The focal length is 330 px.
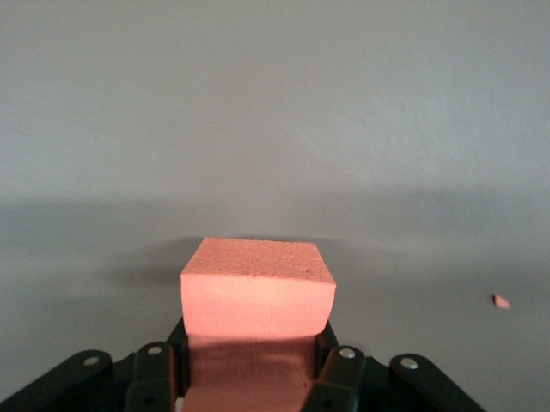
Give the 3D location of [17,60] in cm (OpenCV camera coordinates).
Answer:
(-14.7, -8.4, 18.7)

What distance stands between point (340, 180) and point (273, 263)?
87 mm

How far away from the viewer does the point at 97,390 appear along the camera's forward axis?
0.336ft

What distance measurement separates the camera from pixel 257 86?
0.200 m

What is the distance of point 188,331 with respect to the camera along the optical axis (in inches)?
5.20

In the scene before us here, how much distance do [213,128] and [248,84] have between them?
34mm

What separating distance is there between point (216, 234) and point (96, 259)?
0.074 metres

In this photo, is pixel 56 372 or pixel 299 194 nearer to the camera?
pixel 56 372

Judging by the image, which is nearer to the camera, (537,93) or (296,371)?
(296,371)

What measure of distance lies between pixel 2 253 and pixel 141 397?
0.171 m

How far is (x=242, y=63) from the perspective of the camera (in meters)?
0.198

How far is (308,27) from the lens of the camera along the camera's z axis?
20.0 cm

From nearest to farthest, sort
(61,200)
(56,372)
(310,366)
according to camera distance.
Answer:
1. (56,372)
2. (310,366)
3. (61,200)

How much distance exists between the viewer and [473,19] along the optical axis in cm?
20.9

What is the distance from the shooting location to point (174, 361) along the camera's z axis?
0.399 feet

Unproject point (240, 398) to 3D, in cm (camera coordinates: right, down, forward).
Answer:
(-1.6, 8.0, 14.0)

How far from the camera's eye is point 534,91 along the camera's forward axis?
8.53 inches
